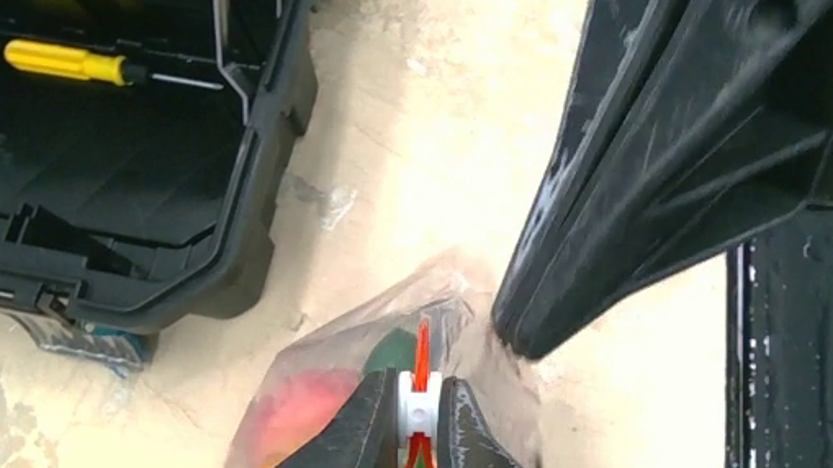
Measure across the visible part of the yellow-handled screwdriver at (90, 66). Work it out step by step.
Actual size ≈ 14.6 cm
Edges: (6, 52), (222, 88)
Size in pixels = sqrt((222 - 6)^2 + (88 - 52)^2) = 219 px
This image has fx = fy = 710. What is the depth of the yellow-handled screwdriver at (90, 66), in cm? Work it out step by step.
Distance from the camera = focal length * actual size / size in pixels = 710 * 14.6 / 219 = 47.3 cm
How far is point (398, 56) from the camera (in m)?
0.477
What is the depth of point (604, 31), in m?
0.134
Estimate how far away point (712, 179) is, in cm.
14.6
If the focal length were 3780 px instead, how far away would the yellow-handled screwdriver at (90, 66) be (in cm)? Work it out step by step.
Distance from the camera = focal length * actual size / size in pixels = 3780 * 14.6 / 219 = 252.0 cm
